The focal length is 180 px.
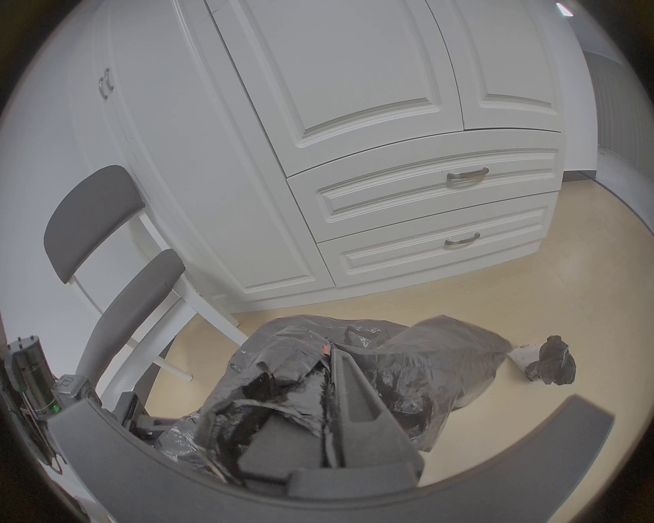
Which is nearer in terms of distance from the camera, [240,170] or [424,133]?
[424,133]

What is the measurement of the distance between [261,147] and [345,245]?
311 millimetres

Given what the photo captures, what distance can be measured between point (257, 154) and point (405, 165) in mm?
313

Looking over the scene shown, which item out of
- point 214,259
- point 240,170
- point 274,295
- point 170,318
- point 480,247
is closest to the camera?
point 170,318

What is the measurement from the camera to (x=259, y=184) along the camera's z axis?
37.4 centimetres

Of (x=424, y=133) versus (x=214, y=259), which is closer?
(x=424, y=133)

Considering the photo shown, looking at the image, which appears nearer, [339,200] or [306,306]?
[339,200]

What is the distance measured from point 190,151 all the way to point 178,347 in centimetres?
99.2

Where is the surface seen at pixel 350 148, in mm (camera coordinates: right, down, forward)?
(49, -225, 314)

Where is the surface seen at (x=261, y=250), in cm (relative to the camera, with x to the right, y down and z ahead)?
(-19.2, -3.3, 50.3)

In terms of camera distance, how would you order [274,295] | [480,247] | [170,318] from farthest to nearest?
[274,295], [480,247], [170,318]

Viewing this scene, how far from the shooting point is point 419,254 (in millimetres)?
474

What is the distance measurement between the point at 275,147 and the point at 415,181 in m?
0.31

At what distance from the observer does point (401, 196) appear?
369mm

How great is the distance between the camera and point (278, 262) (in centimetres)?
52.8

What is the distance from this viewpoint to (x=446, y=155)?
29.4cm

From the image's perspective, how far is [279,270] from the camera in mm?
551

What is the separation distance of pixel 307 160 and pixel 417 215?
0.930 feet

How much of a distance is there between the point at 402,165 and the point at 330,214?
0.19 m

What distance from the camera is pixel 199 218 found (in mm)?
438

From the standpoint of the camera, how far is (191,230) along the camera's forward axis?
46.7cm

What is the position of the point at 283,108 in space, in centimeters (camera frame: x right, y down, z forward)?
(-8.1, -29.4, 26.8)

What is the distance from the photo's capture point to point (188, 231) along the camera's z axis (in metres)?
0.47
